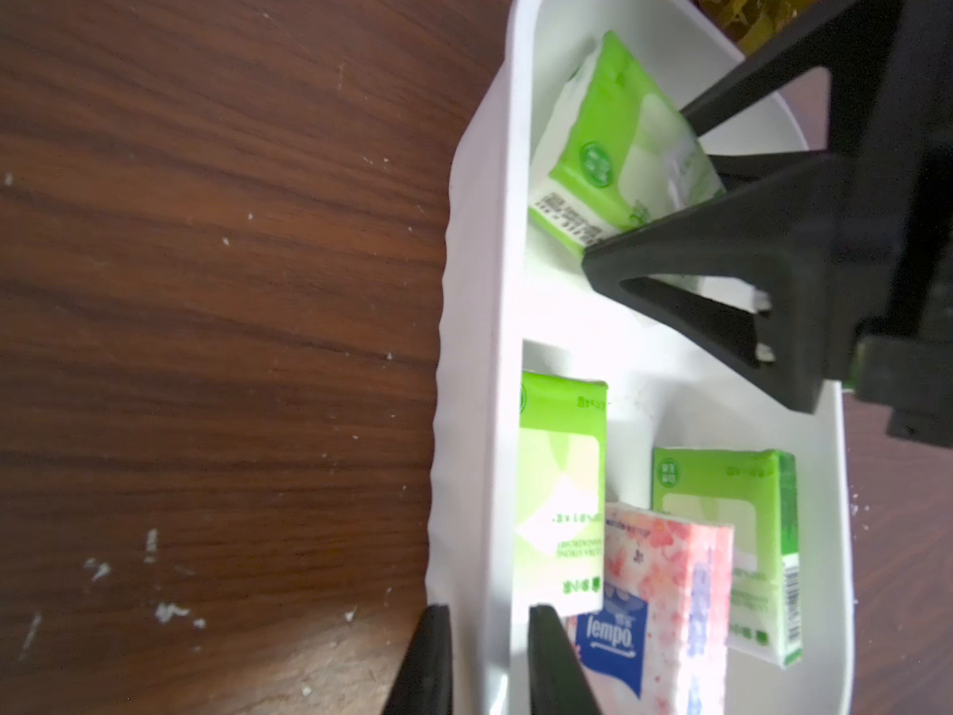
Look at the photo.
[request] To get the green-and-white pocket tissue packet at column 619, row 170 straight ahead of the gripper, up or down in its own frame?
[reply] Up.
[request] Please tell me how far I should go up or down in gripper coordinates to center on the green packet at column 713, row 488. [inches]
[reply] Down by 1.1 in.
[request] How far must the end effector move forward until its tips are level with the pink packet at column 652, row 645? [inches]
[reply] 0.8 in.
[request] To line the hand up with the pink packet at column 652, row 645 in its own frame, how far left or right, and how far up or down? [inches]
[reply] Right by 1.9 in, down by 1.7 in.
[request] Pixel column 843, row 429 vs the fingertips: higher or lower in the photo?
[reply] Higher.
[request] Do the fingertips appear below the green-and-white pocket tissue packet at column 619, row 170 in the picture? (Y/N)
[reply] Y.
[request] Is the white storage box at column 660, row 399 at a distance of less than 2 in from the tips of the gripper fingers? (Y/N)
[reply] N.
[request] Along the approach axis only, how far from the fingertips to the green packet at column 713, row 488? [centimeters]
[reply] 7.4 cm.
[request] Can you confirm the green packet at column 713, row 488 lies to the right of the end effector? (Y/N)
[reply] Y.
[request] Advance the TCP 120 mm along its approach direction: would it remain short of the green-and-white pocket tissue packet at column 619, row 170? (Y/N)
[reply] N.
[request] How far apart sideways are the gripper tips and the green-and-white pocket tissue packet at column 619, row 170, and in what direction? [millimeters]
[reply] Right by 36 mm.
